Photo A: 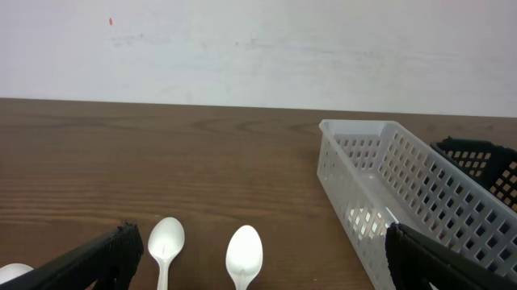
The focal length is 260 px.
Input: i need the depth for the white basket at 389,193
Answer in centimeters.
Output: roughly 39.4cm
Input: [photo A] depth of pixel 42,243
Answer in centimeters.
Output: roughly 27.2cm
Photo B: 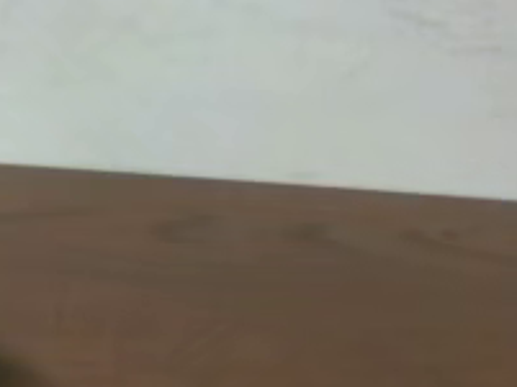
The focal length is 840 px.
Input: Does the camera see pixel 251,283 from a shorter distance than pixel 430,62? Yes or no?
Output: yes
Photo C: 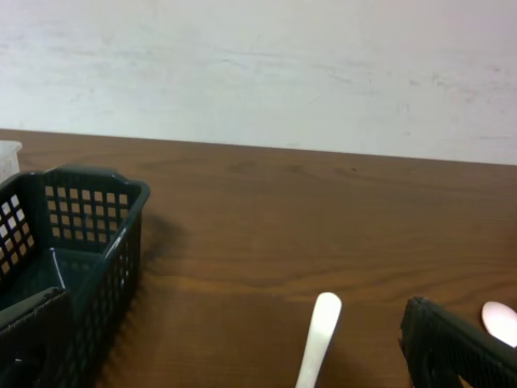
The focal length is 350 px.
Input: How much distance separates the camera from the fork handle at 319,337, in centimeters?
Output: roughly 29.4cm
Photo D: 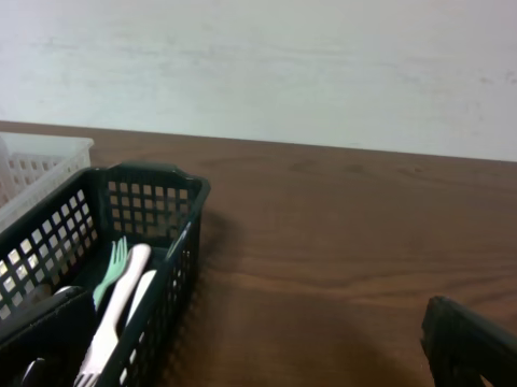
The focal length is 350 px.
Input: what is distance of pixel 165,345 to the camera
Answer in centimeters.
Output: roughly 26.8cm
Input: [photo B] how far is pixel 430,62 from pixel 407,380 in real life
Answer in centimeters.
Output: roughly 25.5cm
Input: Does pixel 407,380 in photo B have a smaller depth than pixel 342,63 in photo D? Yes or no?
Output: yes
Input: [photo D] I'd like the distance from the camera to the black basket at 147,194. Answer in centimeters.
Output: roughly 35.9cm
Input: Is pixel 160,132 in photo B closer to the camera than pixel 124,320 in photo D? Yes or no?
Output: no
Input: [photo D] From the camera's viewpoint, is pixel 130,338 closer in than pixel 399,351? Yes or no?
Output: yes
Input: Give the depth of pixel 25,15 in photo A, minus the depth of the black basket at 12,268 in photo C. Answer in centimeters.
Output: 17.6cm
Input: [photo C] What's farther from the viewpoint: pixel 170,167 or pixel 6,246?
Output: pixel 170,167
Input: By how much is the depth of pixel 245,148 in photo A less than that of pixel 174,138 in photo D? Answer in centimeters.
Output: 15.1cm
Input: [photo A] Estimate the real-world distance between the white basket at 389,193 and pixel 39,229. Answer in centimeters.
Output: roughly 45.1cm
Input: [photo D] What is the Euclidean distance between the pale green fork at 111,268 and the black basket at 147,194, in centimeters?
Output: roughly 8.1cm
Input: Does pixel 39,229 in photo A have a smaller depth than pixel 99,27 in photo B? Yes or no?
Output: yes
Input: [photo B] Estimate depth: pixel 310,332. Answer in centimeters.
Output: roughly 45.3cm
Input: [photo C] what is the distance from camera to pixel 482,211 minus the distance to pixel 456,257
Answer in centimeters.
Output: roughly 9.3cm
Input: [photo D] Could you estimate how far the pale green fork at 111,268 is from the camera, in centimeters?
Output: roughly 33.1cm
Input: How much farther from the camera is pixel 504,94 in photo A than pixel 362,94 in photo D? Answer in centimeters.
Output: 12.5cm
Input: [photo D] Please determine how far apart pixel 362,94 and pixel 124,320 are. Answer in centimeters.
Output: roughly 46.5cm
